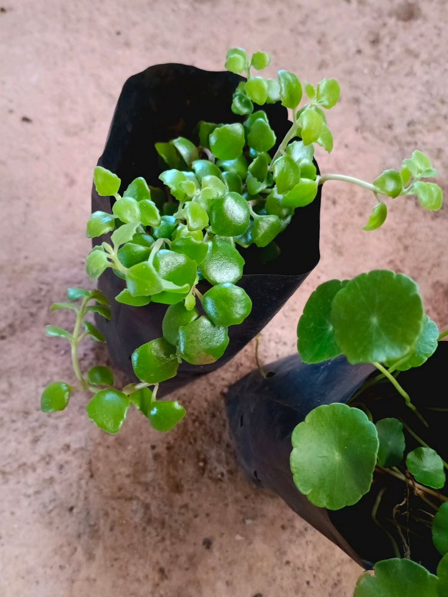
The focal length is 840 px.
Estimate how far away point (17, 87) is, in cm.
51.6
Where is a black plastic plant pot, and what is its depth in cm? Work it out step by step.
Position in the image: (137, 157)
Edges: (168, 64), (221, 365)
Size in pixels = √((221 − 168)² + (365 − 64)²) = 306 px
Actual size ≈ 14.1 cm
Distance from the camera = focal length × actual size / size in pixels = 840 × 14.1 / 306 = 38.7 cm
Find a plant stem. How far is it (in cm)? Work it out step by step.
Position in the image: (347, 180)
Edges: (319, 176), (379, 189)
Size in pixels = √((379 − 319)² + (189 − 176)²) = 61 px
Actual size ≈ 2.5 cm
Distance from the camera = focal length × actual size / size in pixels = 840 × 2.5 / 61 = 34.4 cm
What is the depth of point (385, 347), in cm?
29.2
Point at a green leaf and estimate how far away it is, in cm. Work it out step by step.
Position in the image: (334, 455)
Edges: (328, 508), (339, 404)
Size in pixels = √((339 − 328)² + (508 − 404)²) = 105 px
Actual size ≈ 4.0 cm
Distance from the camera = focal length × actual size / size in pixels = 840 × 4.0 / 105 = 32.0 cm
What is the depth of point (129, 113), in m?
0.382
